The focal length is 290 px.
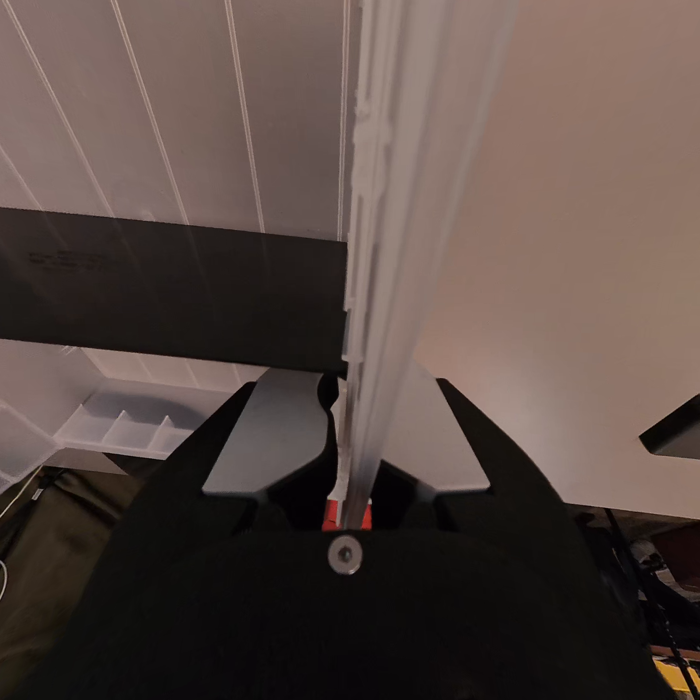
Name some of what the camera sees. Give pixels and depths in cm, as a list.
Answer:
- bin wall (378, 227): 4.5 cm

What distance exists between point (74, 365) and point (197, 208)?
6.10 inches

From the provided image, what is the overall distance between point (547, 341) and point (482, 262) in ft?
0.217

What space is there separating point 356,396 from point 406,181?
0.162ft

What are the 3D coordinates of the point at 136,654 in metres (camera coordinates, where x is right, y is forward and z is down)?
(-0.029, 0.040, 0.042)

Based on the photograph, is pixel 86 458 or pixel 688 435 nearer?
pixel 688 435

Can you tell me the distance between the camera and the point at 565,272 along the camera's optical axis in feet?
0.438

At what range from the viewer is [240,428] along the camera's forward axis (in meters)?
0.079

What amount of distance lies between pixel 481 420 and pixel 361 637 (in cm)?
5.7

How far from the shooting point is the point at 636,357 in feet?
0.536

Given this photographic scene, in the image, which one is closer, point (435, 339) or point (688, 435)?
point (435, 339)

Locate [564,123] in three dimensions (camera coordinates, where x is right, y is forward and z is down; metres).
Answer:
(0.071, 0.097, -0.075)

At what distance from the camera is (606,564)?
1.257 m

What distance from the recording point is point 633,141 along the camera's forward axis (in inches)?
3.89

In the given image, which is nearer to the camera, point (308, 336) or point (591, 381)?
point (308, 336)

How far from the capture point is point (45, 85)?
0.104m

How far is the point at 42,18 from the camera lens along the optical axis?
0.092 m

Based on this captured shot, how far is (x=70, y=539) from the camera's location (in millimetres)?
404
